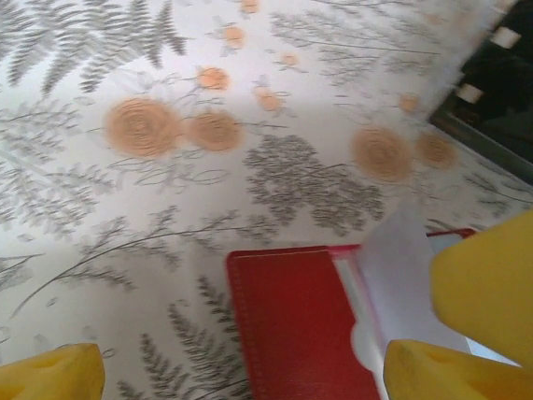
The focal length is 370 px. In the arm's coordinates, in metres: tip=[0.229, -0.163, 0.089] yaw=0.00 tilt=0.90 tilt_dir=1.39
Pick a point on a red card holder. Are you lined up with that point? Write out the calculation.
Red card holder: pixel (315, 396)
Going straight down, the gripper lands at: (206, 371)
Gap right in the image ≈ 0.046 m
Gap up in the image ≈ -0.011 m
Image right, in the arm's axes = (cos(yaw), sin(yaw)) = (cos(0.00), sin(0.00)) = (1.000, 0.000)
Image up, in the arm's axes = (-sin(yaw), cos(yaw)) = (0.000, 1.000)
Move = gap right · image right + gap up · image up = 0.046 · (1.000, 0.000) + (-0.011) · (0.000, 1.000) = (0.046, -0.011) m
Target = tip + move = (0.229, -0.163) + (0.046, -0.011) = (0.275, -0.174) m
Length of the move = √(0.046² + (-0.011)²) = 0.047 m
Lined up (within 0.02 m)? 0.047 ≥ 0.02, so no
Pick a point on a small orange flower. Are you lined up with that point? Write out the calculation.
Small orange flower: pixel (212, 78)
Going straight down, the gripper lands at: (206, 371)
Gap right in the image ≈ -0.001 m
Gap up in the image ≈ 0.170 m
Image right, in the arm's axes = (cos(yaw), sin(yaw)) = (cos(0.00), sin(0.00)) = (1.000, 0.000)
Image up, in the arm's axes = (-sin(yaw), cos(yaw)) = (0.000, 1.000)
Move = gap right · image right + gap up · image up = -0.001 · (1.000, 0.000) + 0.170 · (0.000, 1.000) = (-0.001, 0.170) m
Target = tip + move = (0.229, -0.163) + (-0.001, 0.170) = (0.228, 0.007) m
Length of the move = √((-0.001)² + 0.170²) = 0.170 m
Lined up (within 0.02 m)? 0.170 ≥ 0.02, so no
